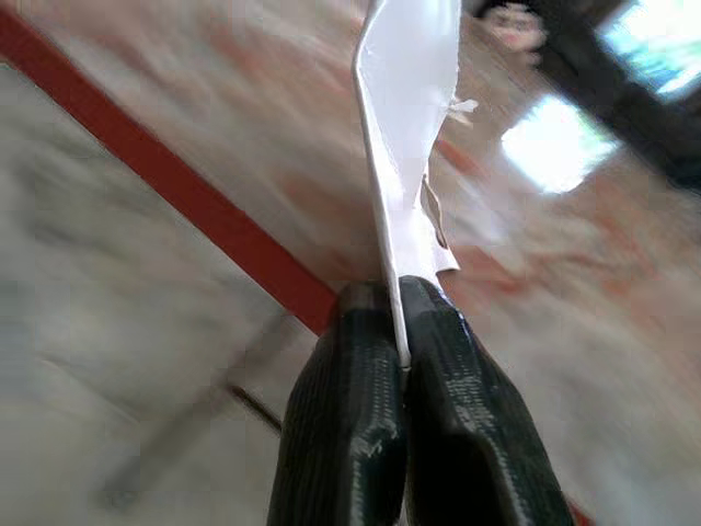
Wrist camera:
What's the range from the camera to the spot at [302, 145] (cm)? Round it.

The distance from the camera to the spot at [302, 145] is 16 centimetres.

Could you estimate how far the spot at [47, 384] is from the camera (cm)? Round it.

The spot at [47, 384] lies at roughly 78 centimetres from the camera.

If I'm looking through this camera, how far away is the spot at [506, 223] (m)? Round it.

From the viewpoint of this photo, the spot at [506, 223] is 0.23 metres away.

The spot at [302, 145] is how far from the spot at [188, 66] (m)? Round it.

Going straight from the spot at [188, 66] to the spot at [302, 145] covers 0.05 metres.

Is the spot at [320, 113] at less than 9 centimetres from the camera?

no

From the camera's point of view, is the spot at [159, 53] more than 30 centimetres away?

no

